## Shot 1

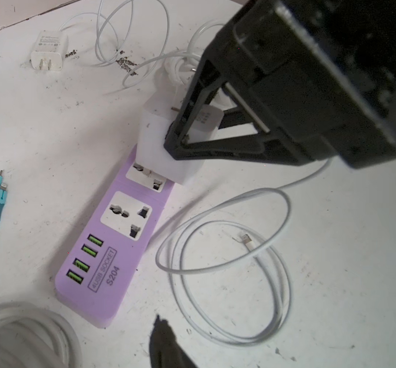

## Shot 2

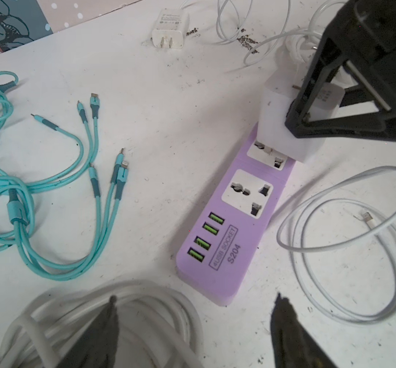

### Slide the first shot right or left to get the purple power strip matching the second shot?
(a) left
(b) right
b

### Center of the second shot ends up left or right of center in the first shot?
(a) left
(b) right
a

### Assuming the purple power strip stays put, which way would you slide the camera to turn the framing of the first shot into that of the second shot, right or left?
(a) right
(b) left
b

